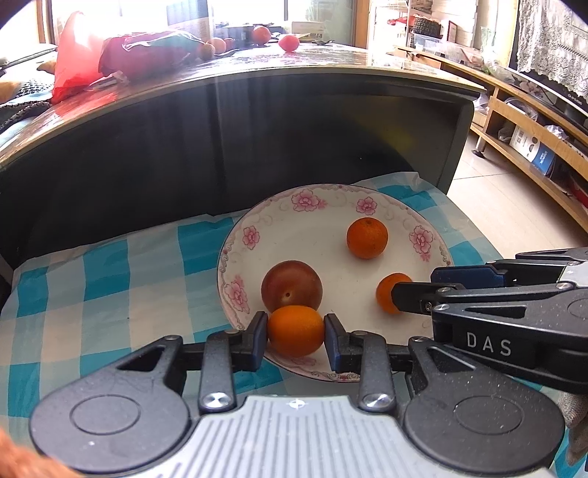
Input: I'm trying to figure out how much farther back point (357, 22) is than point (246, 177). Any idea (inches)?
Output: 62.9 in
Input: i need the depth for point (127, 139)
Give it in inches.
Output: 6.9 in
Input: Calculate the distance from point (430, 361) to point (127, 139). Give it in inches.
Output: 9.5 in
